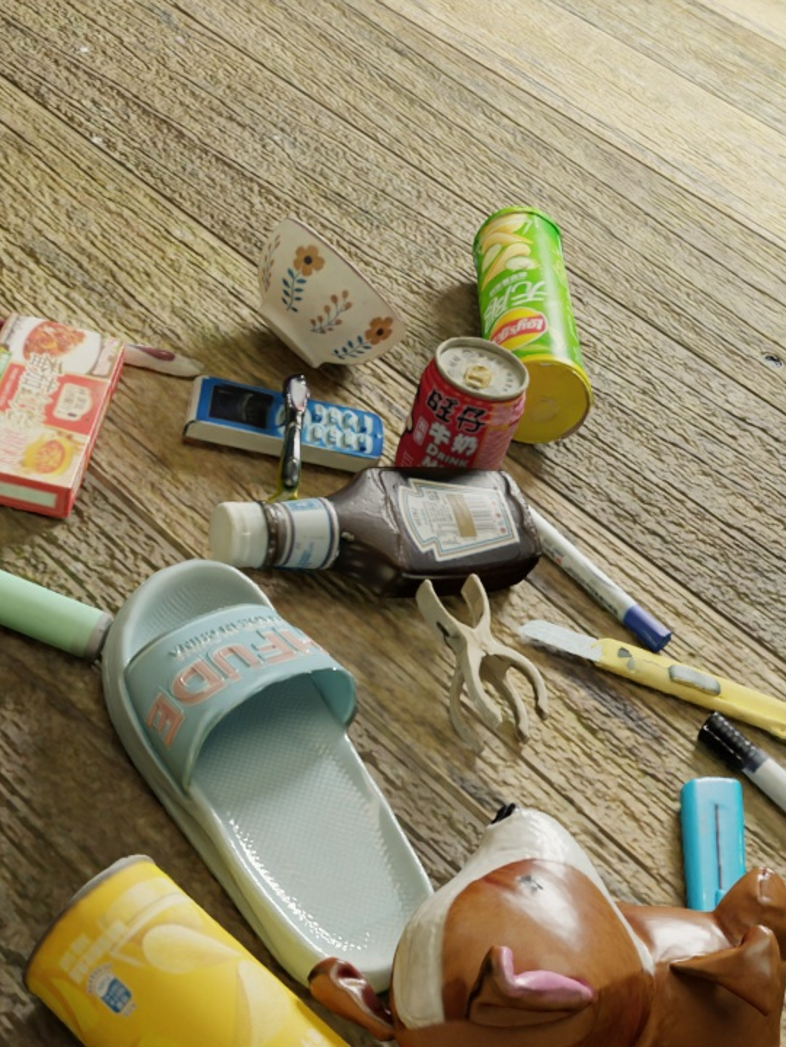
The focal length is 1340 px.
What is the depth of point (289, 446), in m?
0.787
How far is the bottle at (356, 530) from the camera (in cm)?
76.3
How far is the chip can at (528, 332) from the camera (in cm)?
97.5
